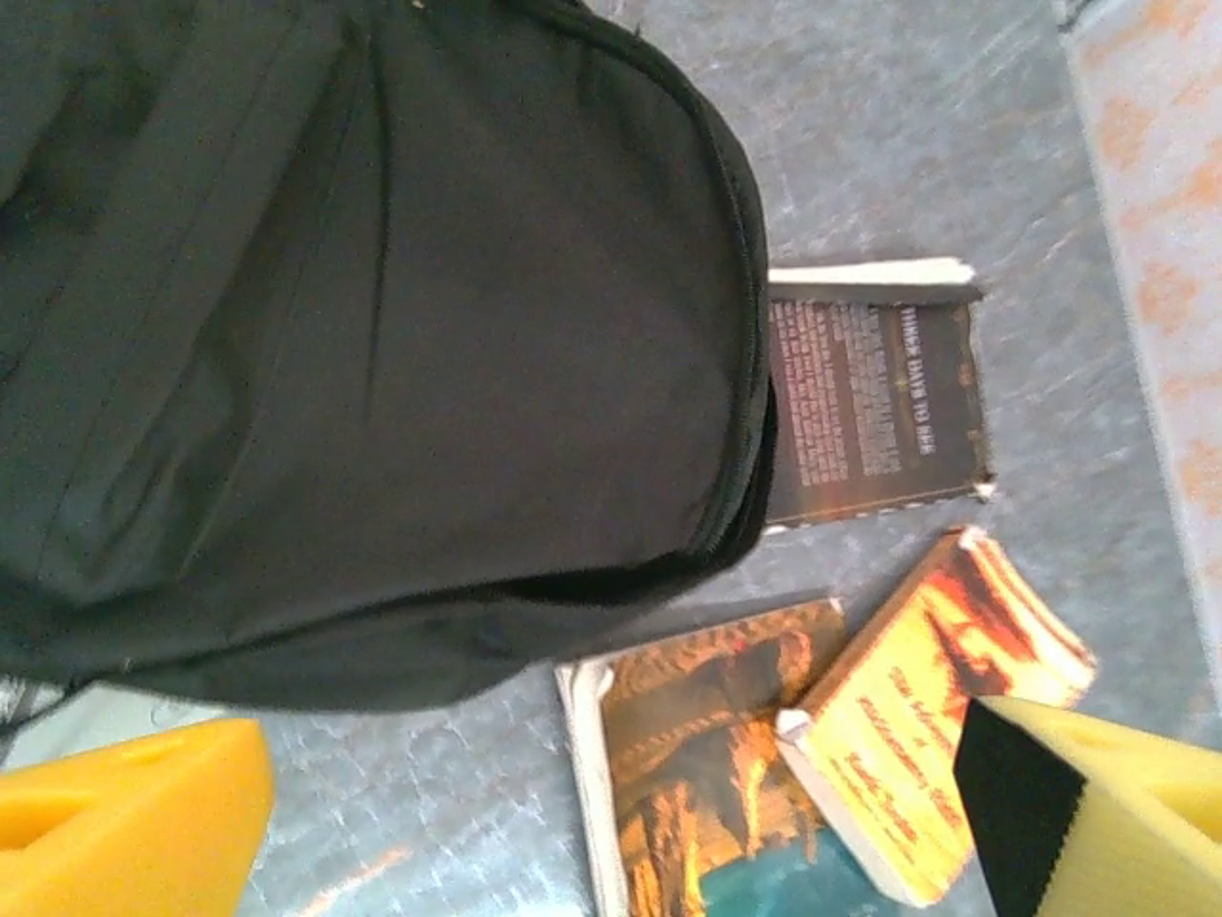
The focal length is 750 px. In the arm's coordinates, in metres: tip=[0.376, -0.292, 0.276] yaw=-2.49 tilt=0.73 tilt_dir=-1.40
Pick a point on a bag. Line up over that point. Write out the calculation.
Bag: at (384, 363)
Spot straight below the gripper: (425, 653)
Offset right in the image: about -0.017 m
Offset up in the image: about 0.100 m
Image right, in the arm's axes = (cos(yaw), sin(yaw)) = (cos(-2.49), sin(-2.49)) = (-0.795, -0.606)
Image up, in the arm's axes = (-sin(yaw), cos(yaw)) = (0.606, -0.795)
Move = offset right * image right + offset up * image up = -0.017 * (-0.795, -0.606) + 0.100 * (0.606, -0.795) = (0.074, -0.069) m
Target = tip + move = (0.376, -0.292) + (0.074, -0.069) = (0.450, -0.361) m
Distance to move = sqrt(0.074^2 + (-0.069)^2) = 0.101 m
Lined up before moving (within 0.02 m)? 0.101 >= 0.02, so no
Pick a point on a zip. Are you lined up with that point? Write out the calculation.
Zip: at (604, 33)
Spot straight below the gripper: (425, 653)
Offset right in the image: about 0.061 m
Offset up in the image: about 0.242 m
Image right, in the arm's axes = (cos(yaw), sin(yaw)) = (cos(-2.49), sin(-2.49)) = (-0.795, -0.606)
Image up, in the arm's axes = (-sin(yaw), cos(yaw)) = (0.606, -0.795)
Move = offset right * image right + offset up * image up = 0.061 * (-0.795, -0.606) + 0.242 * (0.606, -0.795) = (0.098, -0.229) m
Target = tip + move = (0.376, -0.292) + (0.098, -0.229) = (0.474, -0.521) m
Distance to move = sqrt(0.098^2 + (-0.229)^2) = 0.249 m
Lined up (within 0.02 m)? 0.249 >= 0.02, so no
